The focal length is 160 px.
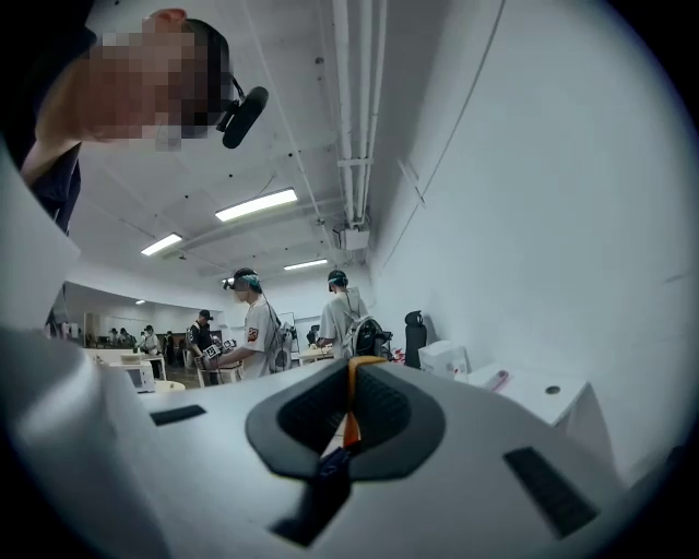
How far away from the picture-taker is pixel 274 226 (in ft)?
11.37

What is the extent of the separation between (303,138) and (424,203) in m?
1.85

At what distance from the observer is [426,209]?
4.376ft

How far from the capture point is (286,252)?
4685mm

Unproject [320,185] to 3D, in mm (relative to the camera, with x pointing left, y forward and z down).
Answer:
(522, 2757, -1694)

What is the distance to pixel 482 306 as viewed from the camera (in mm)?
874

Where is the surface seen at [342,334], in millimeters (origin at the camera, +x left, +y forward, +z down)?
(53, 1268, 455)

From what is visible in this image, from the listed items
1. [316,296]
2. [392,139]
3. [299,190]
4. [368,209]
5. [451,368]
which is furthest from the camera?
[316,296]

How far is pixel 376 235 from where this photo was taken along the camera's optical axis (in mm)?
3535

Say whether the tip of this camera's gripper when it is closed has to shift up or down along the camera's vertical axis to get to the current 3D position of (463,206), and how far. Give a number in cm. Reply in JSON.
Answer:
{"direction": "up", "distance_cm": 50.5}

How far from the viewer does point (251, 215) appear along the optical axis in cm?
297.0

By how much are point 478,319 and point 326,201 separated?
9.812 feet

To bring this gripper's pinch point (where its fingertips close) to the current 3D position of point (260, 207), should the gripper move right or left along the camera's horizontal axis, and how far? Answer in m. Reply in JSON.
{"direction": "left", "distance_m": 1.176}

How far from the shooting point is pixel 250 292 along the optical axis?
3.653ft

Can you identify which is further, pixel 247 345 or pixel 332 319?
pixel 332 319

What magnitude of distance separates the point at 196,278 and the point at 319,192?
4.99 m

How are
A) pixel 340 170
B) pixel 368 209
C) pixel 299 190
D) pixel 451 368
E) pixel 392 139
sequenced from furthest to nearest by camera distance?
pixel 368 209, pixel 299 190, pixel 340 170, pixel 392 139, pixel 451 368

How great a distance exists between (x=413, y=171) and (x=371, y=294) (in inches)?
174.68

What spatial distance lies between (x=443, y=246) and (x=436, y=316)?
2.385ft

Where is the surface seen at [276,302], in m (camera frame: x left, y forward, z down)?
(2.436, 5.255, 0.860)

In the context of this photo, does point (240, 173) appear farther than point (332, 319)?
Yes

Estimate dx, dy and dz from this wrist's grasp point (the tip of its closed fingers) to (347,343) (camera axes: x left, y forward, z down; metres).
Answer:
(0.002, 1.069, 0.438)

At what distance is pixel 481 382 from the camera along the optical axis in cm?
59.9

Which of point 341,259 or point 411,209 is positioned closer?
point 411,209

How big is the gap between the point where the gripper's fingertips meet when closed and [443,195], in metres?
1.35

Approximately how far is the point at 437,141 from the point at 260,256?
16.392 ft

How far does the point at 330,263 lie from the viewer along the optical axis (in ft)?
17.98
